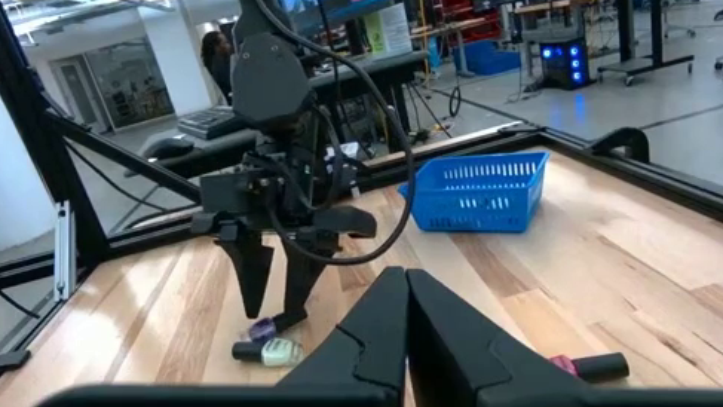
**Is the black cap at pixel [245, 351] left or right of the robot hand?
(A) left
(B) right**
(A) left

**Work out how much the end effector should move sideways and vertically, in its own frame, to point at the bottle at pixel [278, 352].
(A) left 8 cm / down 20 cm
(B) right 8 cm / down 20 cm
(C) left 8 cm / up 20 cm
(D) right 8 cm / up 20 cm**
(A) left 8 cm / down 20 cm

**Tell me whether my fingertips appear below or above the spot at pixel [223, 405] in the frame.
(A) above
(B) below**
(A) above

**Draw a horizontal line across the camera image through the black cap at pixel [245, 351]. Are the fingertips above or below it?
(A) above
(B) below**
(A) above

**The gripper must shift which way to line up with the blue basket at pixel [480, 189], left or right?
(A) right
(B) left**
(A) right

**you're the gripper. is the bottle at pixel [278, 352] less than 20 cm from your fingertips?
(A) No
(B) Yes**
(A) No

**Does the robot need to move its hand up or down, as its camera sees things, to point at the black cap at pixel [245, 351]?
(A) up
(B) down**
(B) down

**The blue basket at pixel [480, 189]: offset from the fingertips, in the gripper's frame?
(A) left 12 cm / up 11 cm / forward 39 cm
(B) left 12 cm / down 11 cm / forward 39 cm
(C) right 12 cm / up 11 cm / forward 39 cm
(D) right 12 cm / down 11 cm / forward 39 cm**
(D) right 12 cm / down 11 cm / forward 39 cm

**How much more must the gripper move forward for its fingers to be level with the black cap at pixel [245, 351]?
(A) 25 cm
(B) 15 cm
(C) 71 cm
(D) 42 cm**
(A) 25 cm

